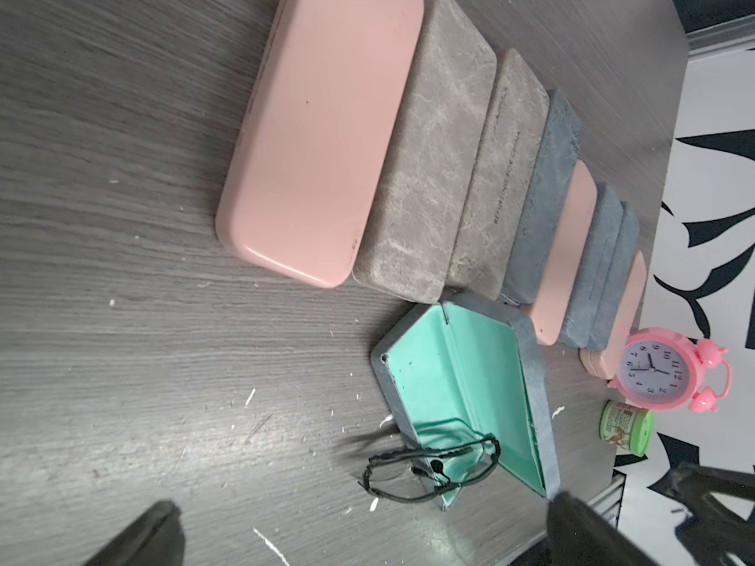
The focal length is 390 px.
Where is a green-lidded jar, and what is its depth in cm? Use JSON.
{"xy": [626, 422], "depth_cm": 57.2}
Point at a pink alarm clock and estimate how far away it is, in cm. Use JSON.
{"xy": [660, 376], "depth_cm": 54.6}
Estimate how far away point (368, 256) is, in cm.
21.0
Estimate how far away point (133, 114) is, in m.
0.159
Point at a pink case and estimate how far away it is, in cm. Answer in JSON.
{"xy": [328, 88], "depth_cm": 17.6}
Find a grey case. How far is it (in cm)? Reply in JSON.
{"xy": [405, 250], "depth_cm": 22.3}
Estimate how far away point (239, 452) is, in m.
0.210
